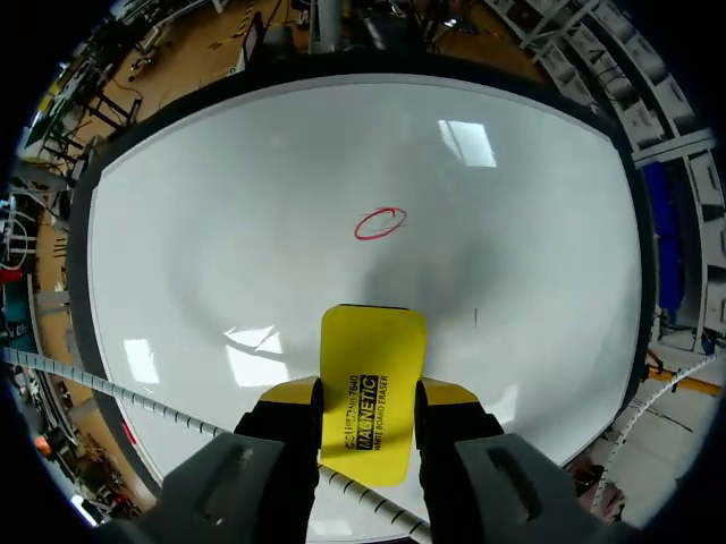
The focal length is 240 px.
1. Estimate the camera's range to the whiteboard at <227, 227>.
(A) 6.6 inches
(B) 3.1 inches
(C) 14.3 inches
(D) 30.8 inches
(A)
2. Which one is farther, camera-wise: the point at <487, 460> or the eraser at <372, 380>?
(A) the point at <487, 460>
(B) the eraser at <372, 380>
(B)
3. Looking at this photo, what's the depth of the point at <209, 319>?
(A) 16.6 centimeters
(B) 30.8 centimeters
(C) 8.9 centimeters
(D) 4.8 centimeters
(A)
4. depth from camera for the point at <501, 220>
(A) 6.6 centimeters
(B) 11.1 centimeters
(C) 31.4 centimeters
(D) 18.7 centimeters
(D)
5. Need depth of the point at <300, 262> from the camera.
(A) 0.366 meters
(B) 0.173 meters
(B)
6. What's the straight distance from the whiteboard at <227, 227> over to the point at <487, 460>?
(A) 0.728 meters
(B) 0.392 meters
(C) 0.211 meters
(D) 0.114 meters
(C)
